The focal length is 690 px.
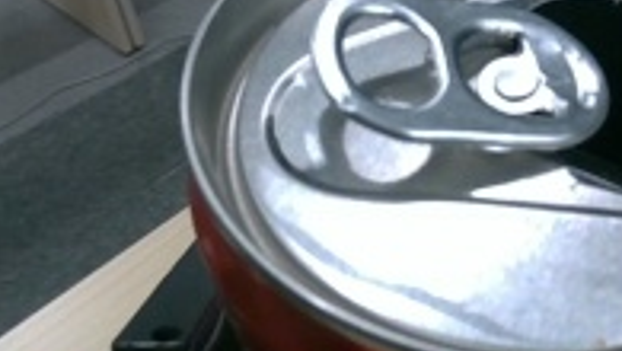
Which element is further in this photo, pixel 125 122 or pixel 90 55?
pixel 90 55

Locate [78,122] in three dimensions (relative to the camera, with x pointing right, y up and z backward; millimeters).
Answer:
(-503, 112, -1624)

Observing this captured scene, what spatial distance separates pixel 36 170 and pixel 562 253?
157.7 cm

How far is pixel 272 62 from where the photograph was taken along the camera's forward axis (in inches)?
3.10

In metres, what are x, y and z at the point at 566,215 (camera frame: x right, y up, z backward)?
(0.024, -0.004, -0.063)

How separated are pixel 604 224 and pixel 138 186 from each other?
1.445m

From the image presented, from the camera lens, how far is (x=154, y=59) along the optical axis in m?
1.763

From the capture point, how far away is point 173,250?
462 mm

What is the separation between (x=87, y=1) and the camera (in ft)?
5.921

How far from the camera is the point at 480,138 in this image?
0.065m

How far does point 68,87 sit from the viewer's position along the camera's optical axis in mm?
1724

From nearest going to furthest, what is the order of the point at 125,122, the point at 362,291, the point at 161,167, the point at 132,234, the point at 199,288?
the point at 362,291
the point at 199,288
the point at 132,234
the point at 161,167
the point at 125,122

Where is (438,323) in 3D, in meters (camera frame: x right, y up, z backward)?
(0.011, -0.013, -0.057)

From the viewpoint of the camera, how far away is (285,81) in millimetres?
76

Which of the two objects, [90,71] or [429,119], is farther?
[90,71]

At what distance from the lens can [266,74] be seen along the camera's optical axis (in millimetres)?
78

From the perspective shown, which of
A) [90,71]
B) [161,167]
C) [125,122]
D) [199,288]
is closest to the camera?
[199,288]

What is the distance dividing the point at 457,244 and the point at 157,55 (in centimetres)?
177.9

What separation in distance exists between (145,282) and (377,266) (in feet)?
1.327

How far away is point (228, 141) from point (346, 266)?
0.020 metres

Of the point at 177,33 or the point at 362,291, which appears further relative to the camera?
the point at 177,33

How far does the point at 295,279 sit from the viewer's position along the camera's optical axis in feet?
0.199

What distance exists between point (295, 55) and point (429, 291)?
0.033 metres
